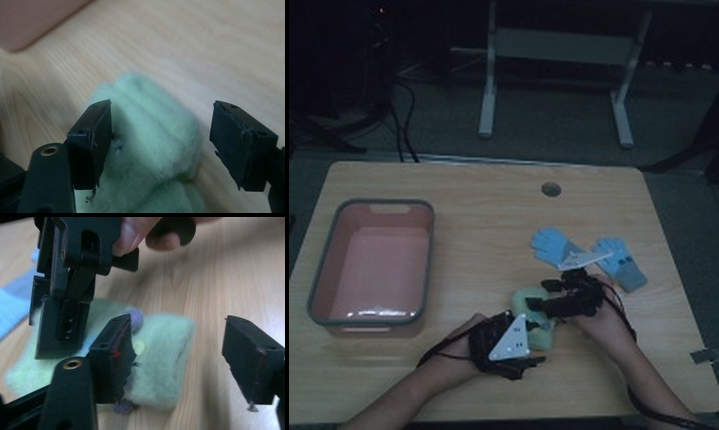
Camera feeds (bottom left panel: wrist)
**How much extra distance from the camera does the spot at pixel (75,340) have compared with the spot at pixel (109,346)? (in mm) Answer in JSON.**
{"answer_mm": 38}

**How much extra distance from the camera does the spot at pixel (142,380) have compared with the spot at pixel (99,396)? (in mm) Answer in JSON.**
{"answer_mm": 39}

**How much extra distance from the camera does the spot at pixel (136,273) have compared with the spot at pixel (46,233)? (in mm) Answer in JSON.**
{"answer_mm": 83}

